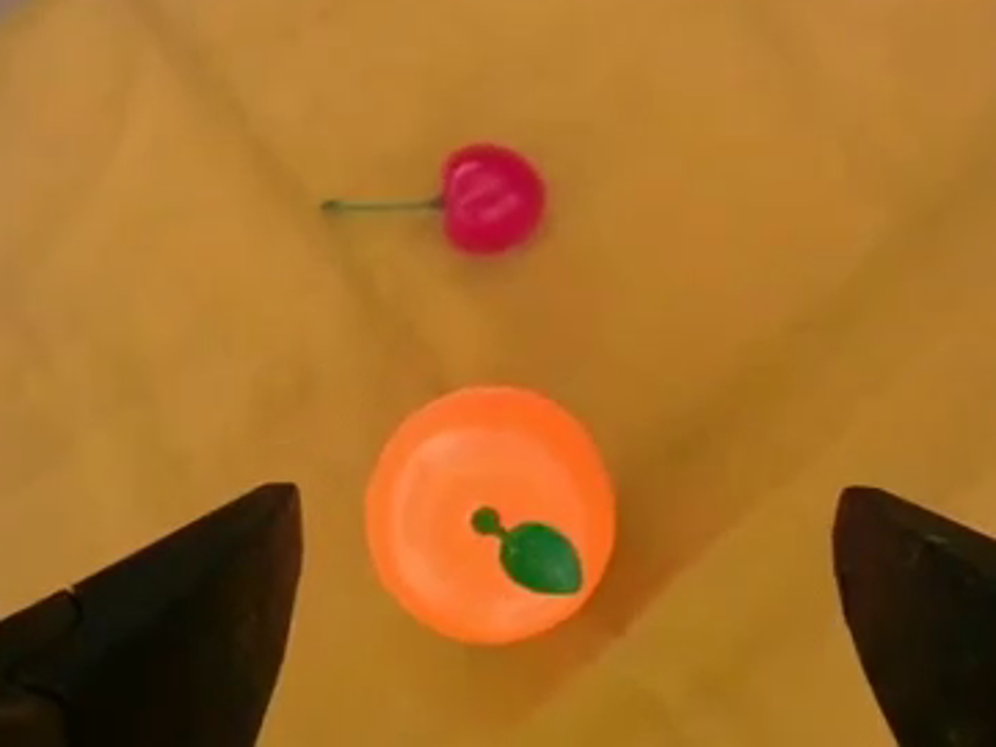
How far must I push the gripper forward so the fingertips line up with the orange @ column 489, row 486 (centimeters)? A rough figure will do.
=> 6 cm
